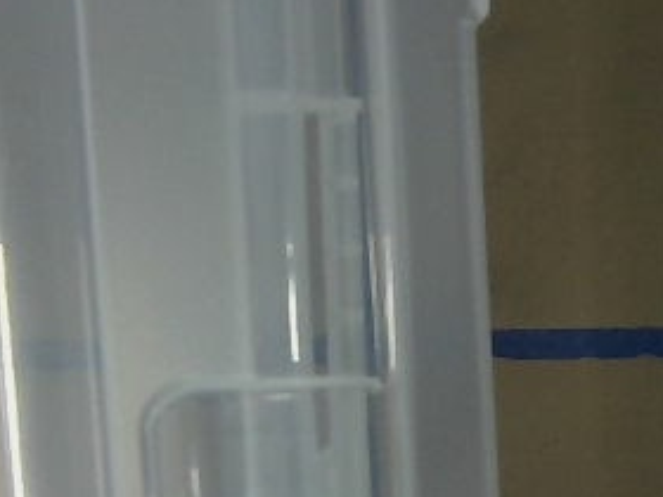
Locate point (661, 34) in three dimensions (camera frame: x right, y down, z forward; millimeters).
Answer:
(103, -67, 337)

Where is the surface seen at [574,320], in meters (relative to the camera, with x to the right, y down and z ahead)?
(0.078, 0.023, 0.350)

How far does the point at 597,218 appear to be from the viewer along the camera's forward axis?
0.345 m

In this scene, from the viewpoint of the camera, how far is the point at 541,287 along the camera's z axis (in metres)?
0.350

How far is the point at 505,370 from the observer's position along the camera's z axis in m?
0.352

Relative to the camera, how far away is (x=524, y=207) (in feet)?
1.140

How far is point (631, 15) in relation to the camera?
0.337 meters

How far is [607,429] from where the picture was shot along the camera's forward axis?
352 mm

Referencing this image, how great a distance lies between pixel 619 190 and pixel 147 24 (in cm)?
19.1

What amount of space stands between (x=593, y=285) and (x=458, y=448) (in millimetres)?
166

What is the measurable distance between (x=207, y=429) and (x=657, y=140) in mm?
200

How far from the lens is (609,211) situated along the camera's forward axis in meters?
0.345

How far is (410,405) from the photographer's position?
190 mm

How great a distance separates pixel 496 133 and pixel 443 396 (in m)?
0.170

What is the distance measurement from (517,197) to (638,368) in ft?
0.224

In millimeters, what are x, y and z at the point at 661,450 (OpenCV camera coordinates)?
(108, 66, 351)

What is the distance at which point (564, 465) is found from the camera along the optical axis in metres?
0.355
